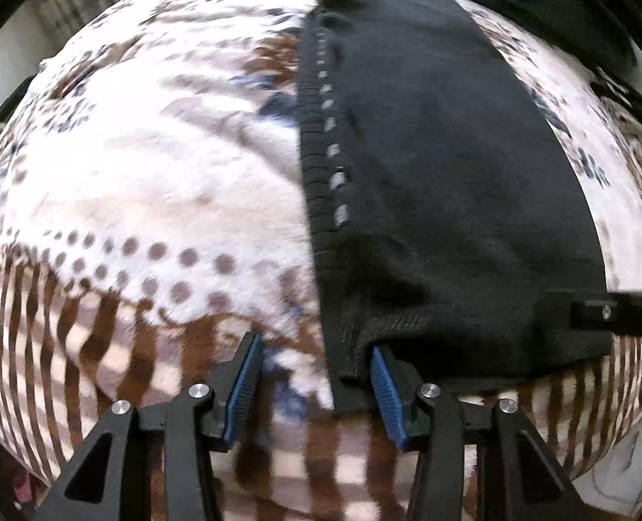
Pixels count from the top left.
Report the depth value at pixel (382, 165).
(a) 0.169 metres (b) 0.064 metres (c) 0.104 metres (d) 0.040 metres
(a) 0.169 metres
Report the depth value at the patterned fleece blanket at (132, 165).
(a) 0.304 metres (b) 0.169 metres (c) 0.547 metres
(b) 0.169 metres
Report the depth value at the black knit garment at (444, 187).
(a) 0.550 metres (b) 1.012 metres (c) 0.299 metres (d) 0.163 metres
(d) 0.163 metres
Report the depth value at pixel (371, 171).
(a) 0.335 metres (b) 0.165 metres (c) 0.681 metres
(b) 0.165 metres
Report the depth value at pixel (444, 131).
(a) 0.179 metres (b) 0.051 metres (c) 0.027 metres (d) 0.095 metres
(a) 0.179 metres
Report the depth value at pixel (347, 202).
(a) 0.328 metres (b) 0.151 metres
(b) 0.151 metres
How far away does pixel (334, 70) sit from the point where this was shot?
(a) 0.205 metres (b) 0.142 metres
(a) 0.205 metres
